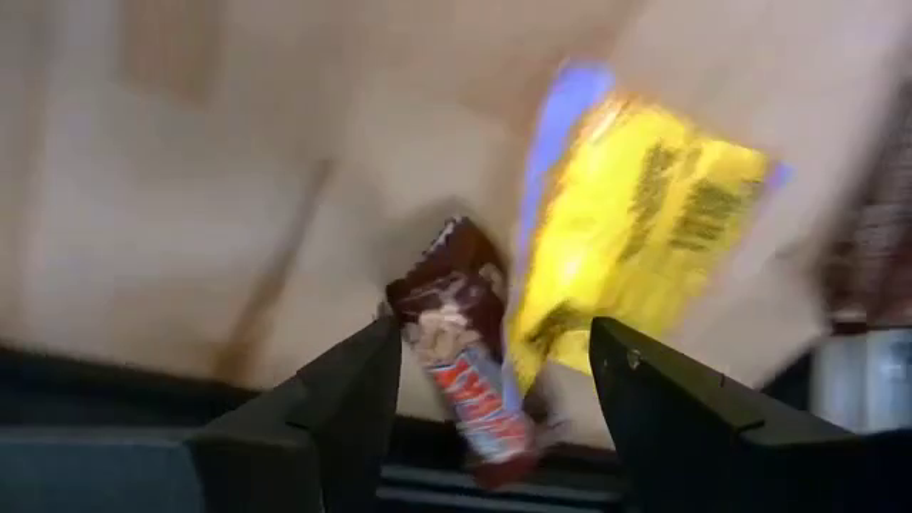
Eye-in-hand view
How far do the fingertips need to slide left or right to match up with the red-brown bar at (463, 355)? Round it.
1 centimetre left.
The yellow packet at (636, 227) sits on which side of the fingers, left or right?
Right.
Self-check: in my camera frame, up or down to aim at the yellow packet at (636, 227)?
Up.
